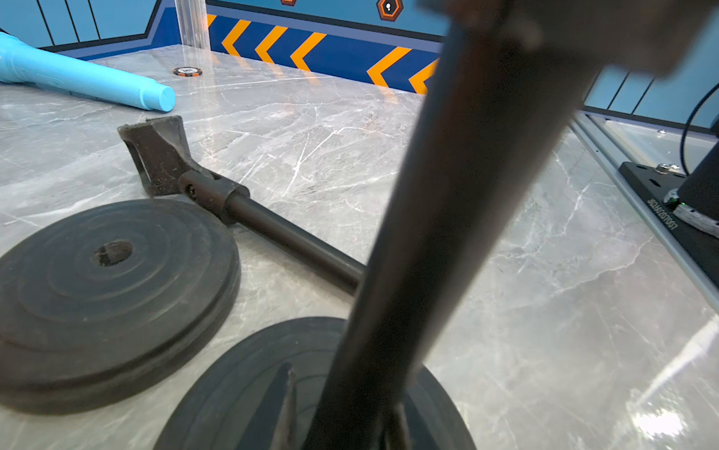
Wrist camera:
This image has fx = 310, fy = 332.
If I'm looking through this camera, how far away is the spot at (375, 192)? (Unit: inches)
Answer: 10.2
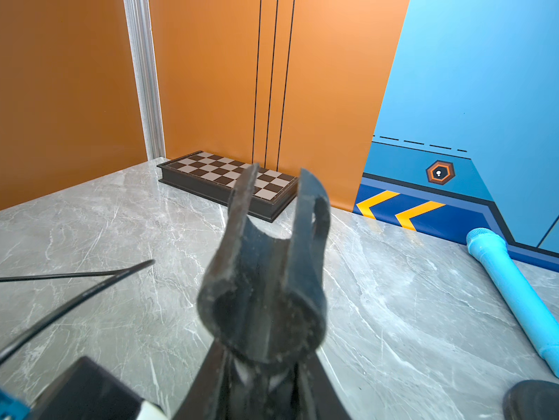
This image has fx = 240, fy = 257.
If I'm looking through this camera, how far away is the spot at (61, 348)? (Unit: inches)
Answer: 8.9
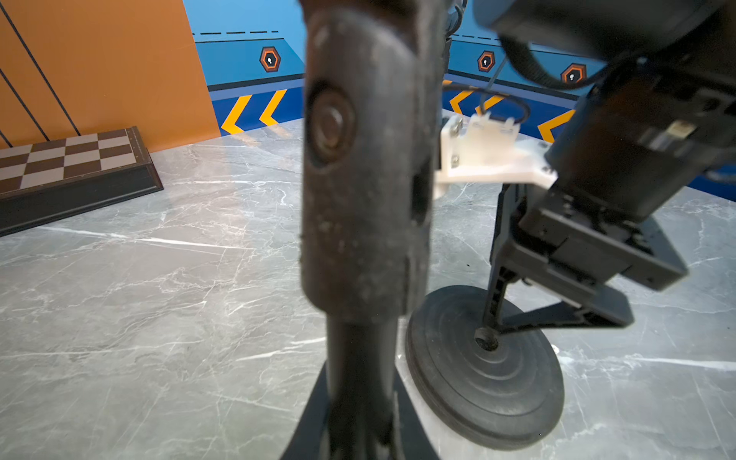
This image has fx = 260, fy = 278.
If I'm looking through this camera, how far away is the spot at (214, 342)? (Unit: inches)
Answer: 8.1
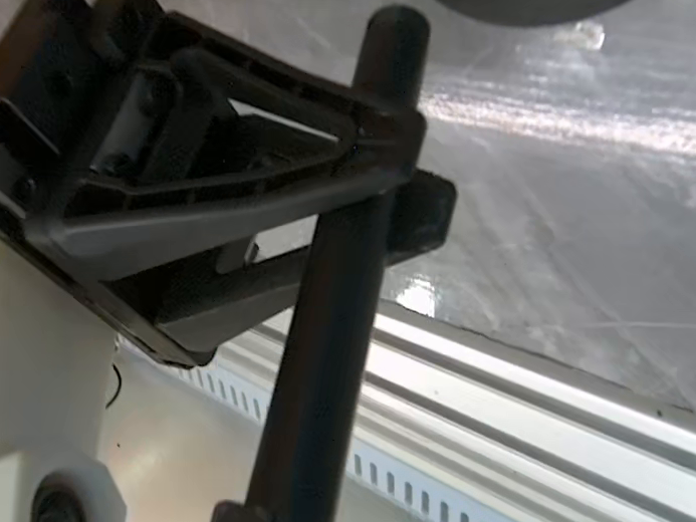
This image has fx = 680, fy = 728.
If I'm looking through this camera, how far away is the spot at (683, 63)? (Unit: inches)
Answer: 8.5
